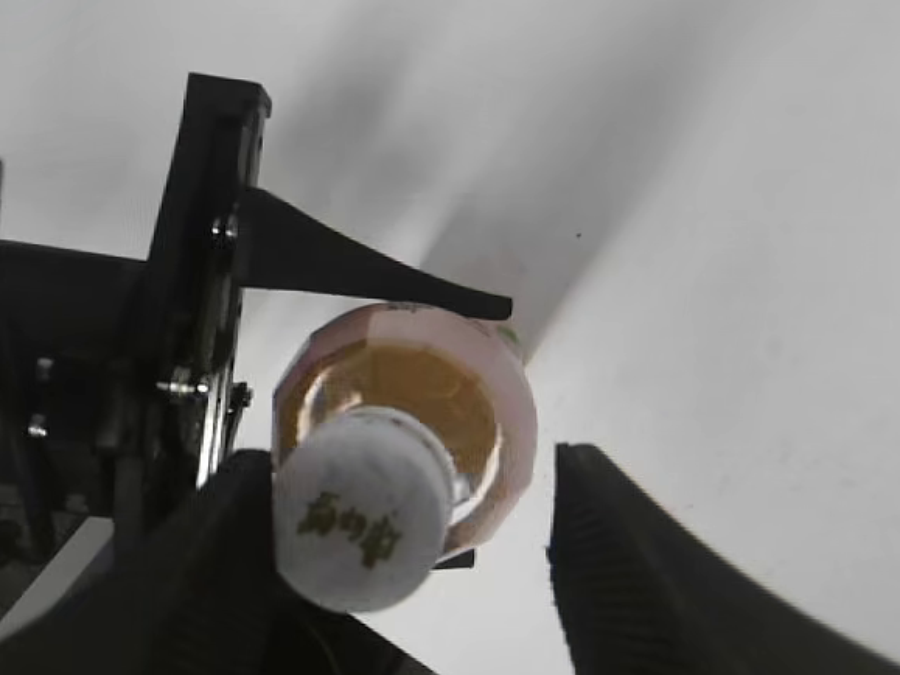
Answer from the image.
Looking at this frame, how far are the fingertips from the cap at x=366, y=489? Approximately 1.0 cm
